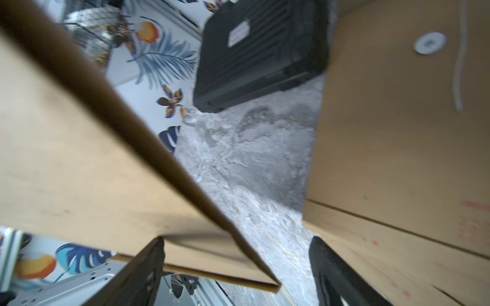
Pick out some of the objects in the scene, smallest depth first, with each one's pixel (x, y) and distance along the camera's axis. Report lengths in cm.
- cardboard box: [400, 289]; 19.4 cm
- cardboard box: [393, 147]; 21.8 cm
- black plastic case: [250, 49]; 35.1 cm

